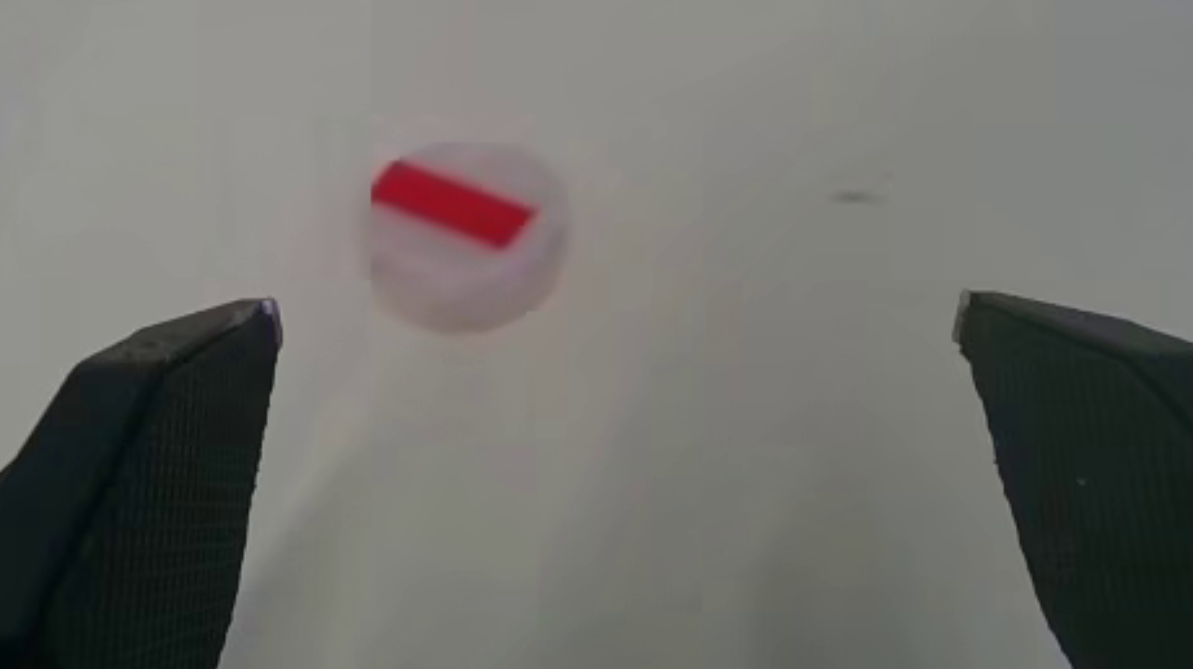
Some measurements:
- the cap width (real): 0.035 meters
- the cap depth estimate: 0.172 meters
